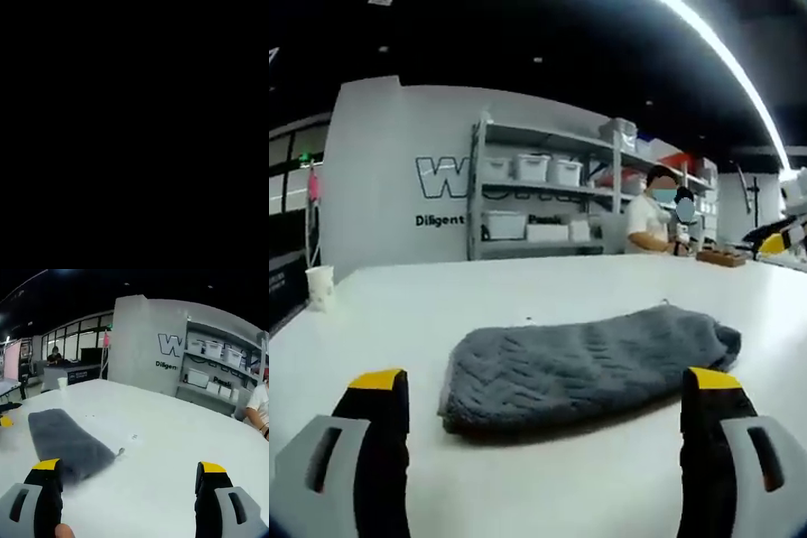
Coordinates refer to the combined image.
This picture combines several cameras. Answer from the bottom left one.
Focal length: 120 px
1. What's the camera depth reading for point <48, 396>?
Its depth is about 61.5 cm.
2. Range to point <174, 366>?
Estimated at 239.5 cm.
3. Is point <110, 394> or point <115, 369> the nearer one?
Point <110, 394>, by the look of it.
4. Which is farther out, point <126, 399> or point <157, 504>?
It would be point <126, 399>.
